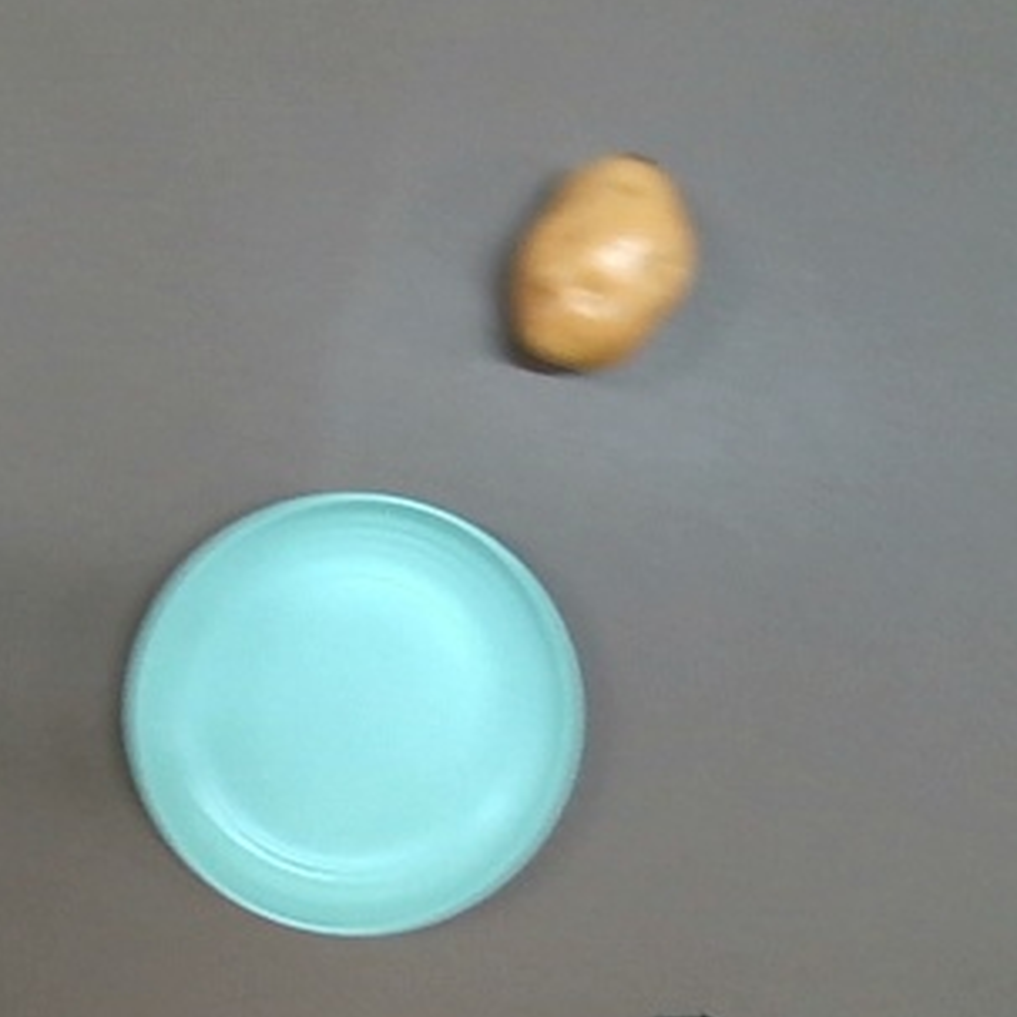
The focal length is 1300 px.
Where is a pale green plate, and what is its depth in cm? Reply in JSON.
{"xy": [354, 679], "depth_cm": 58.3}
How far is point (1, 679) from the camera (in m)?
0.590
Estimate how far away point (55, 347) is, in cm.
57.7
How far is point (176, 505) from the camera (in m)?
0.584
